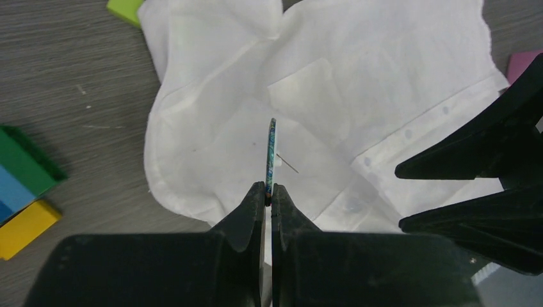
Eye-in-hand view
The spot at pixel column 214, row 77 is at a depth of 30.8 cm.
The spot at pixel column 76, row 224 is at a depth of 27.1 cm.
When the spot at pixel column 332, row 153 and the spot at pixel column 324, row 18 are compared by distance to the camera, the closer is the spot at pixel column 332, row 153.
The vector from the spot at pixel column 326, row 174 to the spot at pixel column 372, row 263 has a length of 23.1 cm.
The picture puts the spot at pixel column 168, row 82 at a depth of 28.9 cm.
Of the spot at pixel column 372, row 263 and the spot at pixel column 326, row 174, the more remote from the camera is the spot at pixel column 326, row 174.
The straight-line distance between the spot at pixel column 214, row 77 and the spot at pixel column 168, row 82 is 4.9 cm.
